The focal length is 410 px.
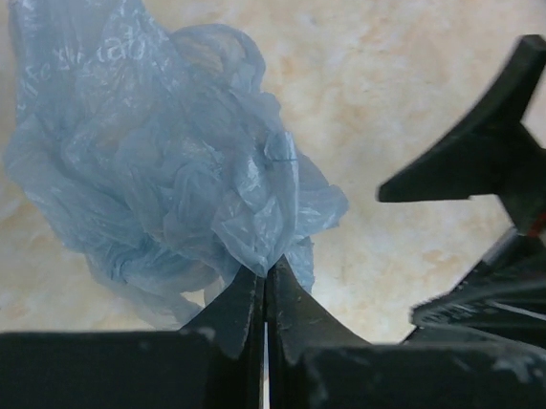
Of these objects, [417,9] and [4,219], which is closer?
[4,219]

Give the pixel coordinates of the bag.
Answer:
(162, 161)

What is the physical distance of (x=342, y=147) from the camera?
38.6cm

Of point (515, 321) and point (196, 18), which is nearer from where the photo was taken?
point (515, 321)

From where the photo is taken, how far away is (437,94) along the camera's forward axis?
1.475 feet

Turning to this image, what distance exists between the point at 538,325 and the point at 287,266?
0.14 metres

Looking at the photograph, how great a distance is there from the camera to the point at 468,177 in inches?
10.33

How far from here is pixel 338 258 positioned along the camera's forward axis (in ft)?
1.22

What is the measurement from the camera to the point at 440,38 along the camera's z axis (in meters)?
0.46

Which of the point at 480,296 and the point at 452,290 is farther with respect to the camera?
the point at 452,290

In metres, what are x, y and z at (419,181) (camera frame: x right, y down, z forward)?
(0.093, -0.015, 0.264)

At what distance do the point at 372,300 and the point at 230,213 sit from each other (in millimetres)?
280

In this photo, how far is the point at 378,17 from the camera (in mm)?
423

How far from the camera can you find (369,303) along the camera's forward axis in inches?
15.08

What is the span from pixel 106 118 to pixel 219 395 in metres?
0.17

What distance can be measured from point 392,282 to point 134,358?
1.281ft

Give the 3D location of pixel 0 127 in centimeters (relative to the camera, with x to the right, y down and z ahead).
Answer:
(-17.9, -5.1, 26.6)

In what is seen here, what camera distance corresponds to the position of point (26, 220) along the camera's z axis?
268 millimetres
